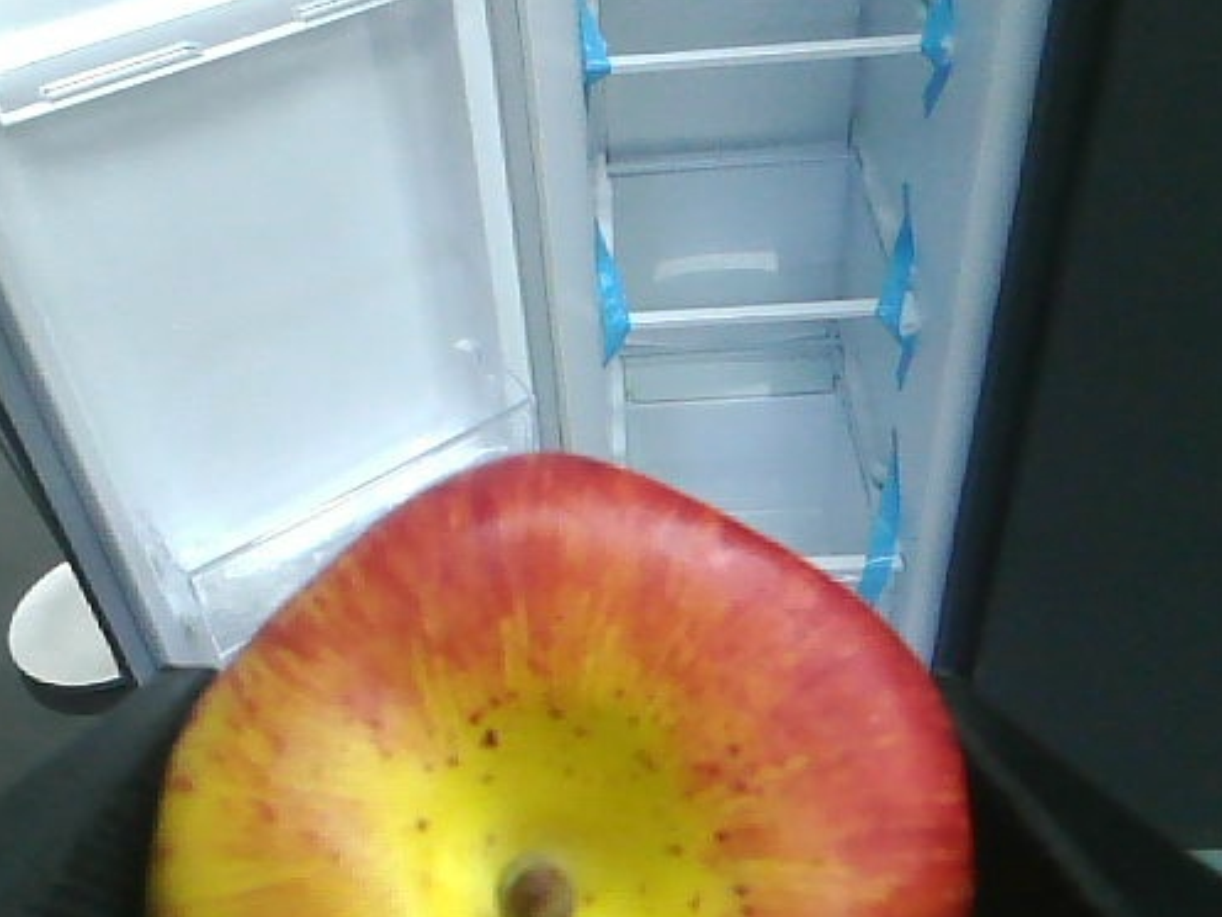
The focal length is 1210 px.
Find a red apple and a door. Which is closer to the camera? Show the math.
Red apple: pixel (567, 792), depth: about 9.4 cm
Door: pixel (250, 272), depth: about 76.7 cm
Depths: 9.4 < 76.7
Closer: red apple
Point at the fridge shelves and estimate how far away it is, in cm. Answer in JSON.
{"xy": [740, 225], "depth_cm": 148.4}
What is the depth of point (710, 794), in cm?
9.2
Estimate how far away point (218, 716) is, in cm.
9.6
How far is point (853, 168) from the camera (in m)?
1.403
